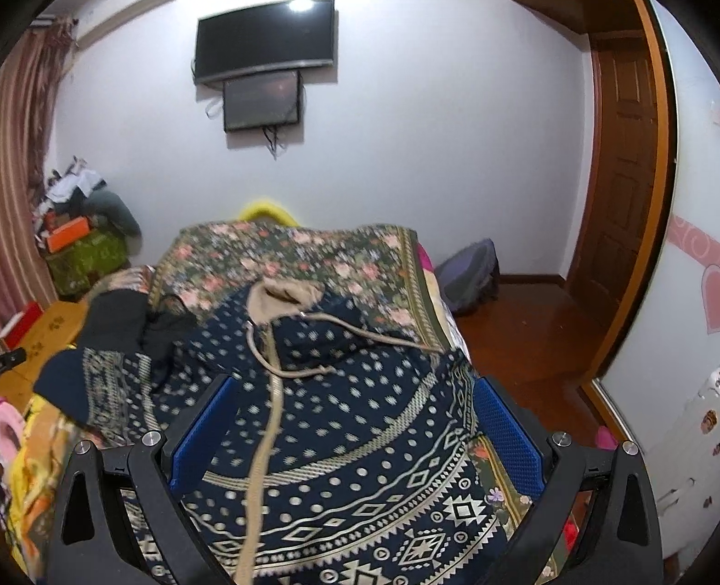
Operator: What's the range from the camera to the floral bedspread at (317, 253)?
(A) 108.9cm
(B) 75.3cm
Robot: B
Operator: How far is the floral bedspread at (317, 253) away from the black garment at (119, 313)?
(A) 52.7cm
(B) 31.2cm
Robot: A
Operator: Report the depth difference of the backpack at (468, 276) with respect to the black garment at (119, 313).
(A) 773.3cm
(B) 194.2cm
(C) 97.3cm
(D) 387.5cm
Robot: C
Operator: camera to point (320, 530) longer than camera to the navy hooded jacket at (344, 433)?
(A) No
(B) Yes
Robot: A
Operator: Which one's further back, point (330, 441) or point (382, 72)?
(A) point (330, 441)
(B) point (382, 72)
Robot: B
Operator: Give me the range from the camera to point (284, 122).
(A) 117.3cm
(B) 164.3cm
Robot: A
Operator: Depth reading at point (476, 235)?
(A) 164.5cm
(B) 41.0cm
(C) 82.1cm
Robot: A
